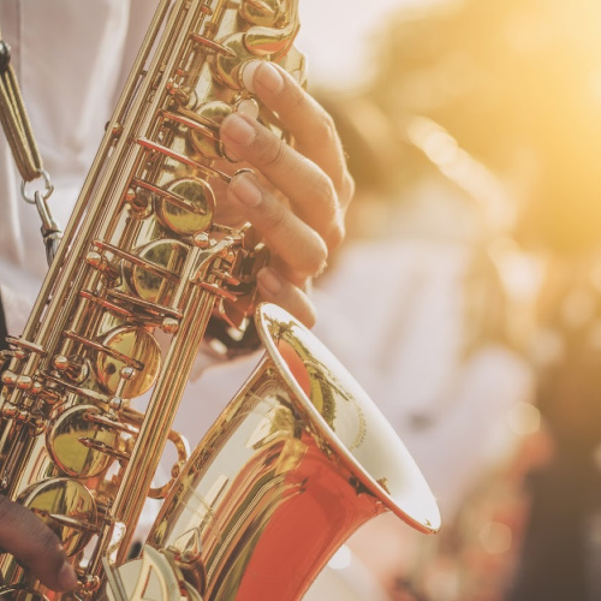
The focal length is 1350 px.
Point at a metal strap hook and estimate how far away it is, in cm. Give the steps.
Pixel: (45, 215)
Edges: (39, 170), (51, 263)
Span in pixels = sqrt((51 - 39)**2 + (263 - 170)**2) = 94 px
Real span ~ 4.2 cm
Depth = focal length * real span / span in pixels = 1350 * 4.2 / 94 = 60.3 cm
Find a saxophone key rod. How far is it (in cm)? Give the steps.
Pixel: (183, 159)
Edges: (136, 138), (231, 179)
Span in pixels = sqrt((231 - 136)**2 + (179 - 138)**2) = 103 px
Real span ~ 4.6 cm
Depth = focal length * real span / span in pixels = 1350 * 4.6 / 103 = 60.3 cm
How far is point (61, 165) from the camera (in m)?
0.67
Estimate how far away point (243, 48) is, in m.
0.62
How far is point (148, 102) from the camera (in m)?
0.61
